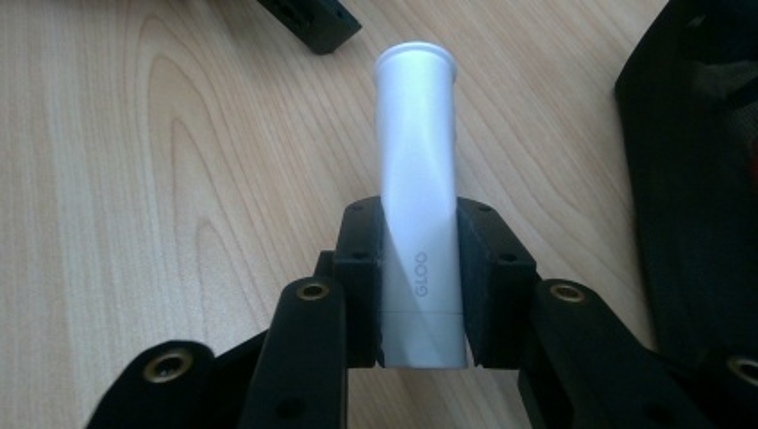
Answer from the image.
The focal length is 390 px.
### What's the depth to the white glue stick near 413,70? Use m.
0.100

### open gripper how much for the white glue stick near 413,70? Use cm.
1.7

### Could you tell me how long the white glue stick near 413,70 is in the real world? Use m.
0.080

